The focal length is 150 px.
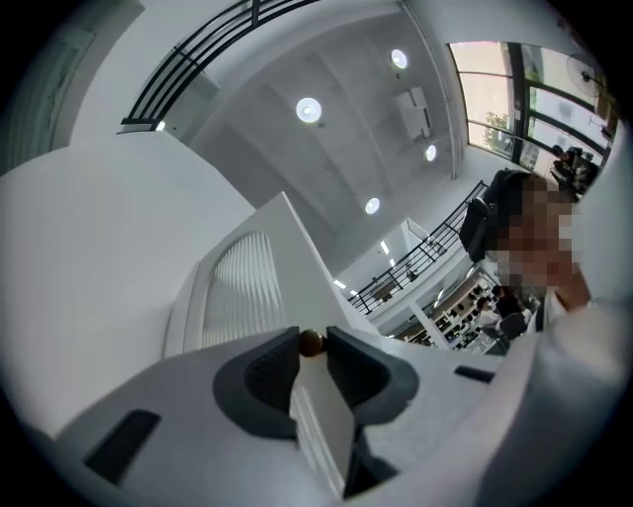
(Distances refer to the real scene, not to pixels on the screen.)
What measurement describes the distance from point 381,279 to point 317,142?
494.6 centimetres

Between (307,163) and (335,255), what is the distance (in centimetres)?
360.1

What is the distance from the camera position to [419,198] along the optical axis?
5172 millimetres

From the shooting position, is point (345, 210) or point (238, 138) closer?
point (238, 138)

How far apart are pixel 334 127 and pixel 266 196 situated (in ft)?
8.789

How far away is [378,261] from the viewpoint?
6.217 metres

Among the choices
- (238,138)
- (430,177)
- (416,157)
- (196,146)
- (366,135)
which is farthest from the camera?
(430,177)

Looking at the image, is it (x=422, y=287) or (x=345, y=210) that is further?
(x=345, y=210)

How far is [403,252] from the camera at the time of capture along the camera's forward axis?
6.168 metres

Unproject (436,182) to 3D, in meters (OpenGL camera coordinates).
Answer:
(4.892, 2.881, -4.775)

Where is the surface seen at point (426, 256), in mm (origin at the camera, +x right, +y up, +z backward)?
(3886, -132, -4568)

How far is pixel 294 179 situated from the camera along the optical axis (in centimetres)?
393.0

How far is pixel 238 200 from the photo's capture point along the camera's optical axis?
5.084 ft

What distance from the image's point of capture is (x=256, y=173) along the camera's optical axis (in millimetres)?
3550

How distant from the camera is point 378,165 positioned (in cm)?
409.2

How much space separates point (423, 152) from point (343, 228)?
4.030 metres

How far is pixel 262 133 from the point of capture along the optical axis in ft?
9.675

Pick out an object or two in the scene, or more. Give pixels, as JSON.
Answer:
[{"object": "cabinet door", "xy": [237, 288]}]
